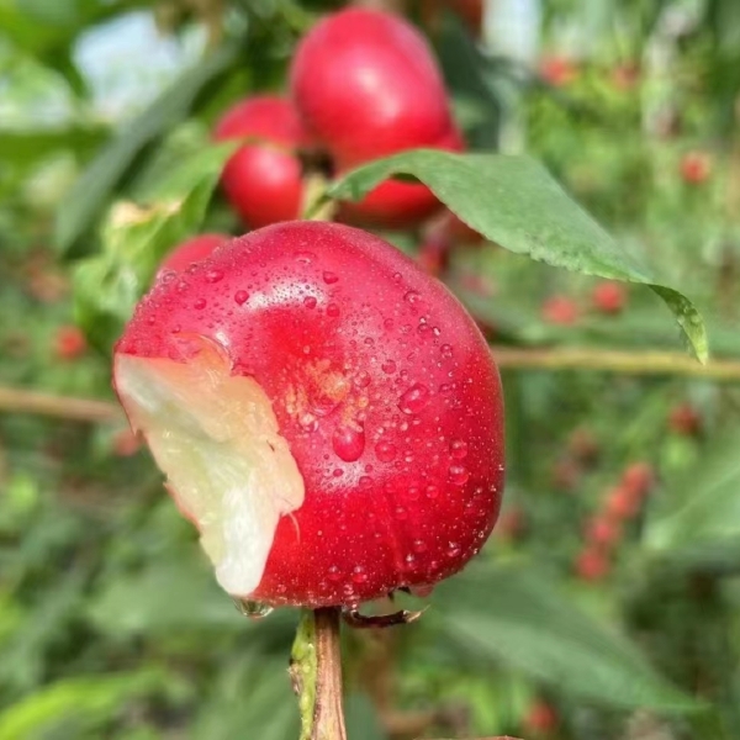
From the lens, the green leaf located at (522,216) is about 114 millimeters away.
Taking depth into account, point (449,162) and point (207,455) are 30 millimeters apart.
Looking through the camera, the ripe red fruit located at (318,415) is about 105 millimeters away.
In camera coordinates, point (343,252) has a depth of 109 millimeters.
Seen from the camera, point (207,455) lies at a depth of 110 millimeters.
